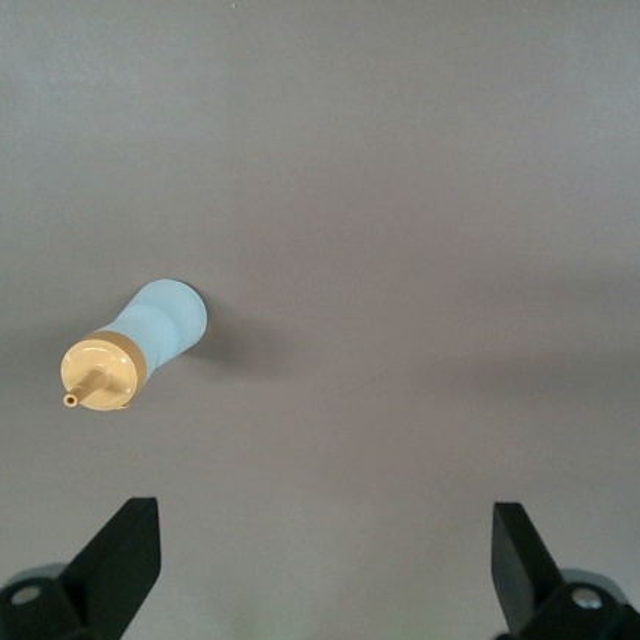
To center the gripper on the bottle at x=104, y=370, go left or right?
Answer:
left
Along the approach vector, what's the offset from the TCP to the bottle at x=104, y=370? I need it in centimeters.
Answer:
22.2
